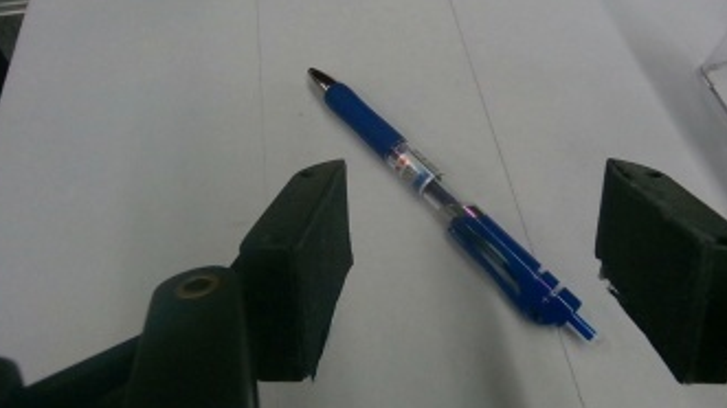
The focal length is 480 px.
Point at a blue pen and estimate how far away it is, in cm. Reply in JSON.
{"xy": [547, 303], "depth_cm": 15.4}
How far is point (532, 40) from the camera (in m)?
0.222
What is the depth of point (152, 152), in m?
0.188
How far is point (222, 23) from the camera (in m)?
0.223
